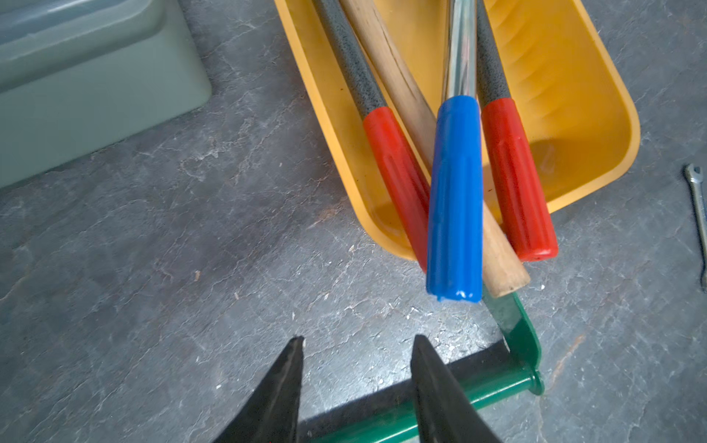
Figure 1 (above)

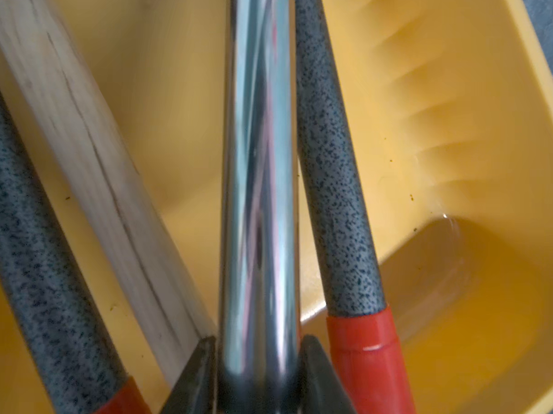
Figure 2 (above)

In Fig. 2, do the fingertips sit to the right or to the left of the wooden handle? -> right
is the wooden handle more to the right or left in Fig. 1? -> right
